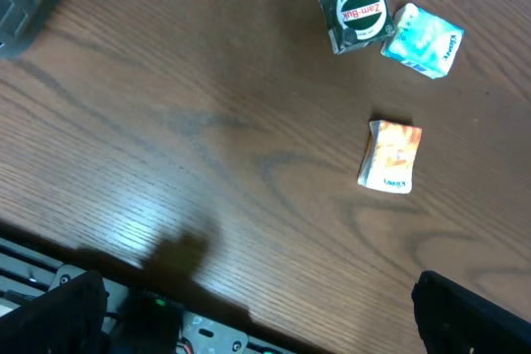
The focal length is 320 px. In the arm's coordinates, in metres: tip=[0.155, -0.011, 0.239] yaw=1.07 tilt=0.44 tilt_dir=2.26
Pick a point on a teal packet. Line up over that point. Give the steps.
Teal packet: pixel (424, 44)
Going straight down, the gripper lands at: (215, 196)
Error right in the picture ≈ 0.218 m
Error up in the picture ≈ 0.165 m
Picture right, in the arm's axes = (cos(yaw), sin(yaw)) = (cos(1.07), sin(1.07)) = (0.480, 0.877)
Picture up, in the arm's axes = (-sin(yaw), cos(yaw)) = (-0.877, 0.480)
Move = error right · picture right + error up · picture up = 0.218 · (0.480, 0.877) + 0.165 · (-0.877, 0.480) = (-0.040, 0.270) m
Goal = tip + move = (0.155, -0.011) + (-0.040, 0.270) = (0.115, 0.259) m
Distance to move = √((-0.040)² + 0.270²) = 0.273 m
Lined up before moving (within 0.02 m)? 0.273 ≥ 0.02, so no
